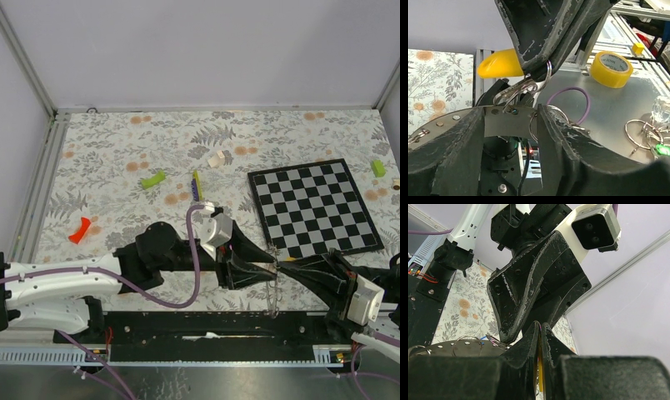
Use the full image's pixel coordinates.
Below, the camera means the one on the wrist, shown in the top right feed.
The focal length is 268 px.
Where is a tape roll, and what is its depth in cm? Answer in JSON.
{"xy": [611, 60], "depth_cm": 74.1}
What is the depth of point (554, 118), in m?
0.12
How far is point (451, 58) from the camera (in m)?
0.69
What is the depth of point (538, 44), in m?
0.14
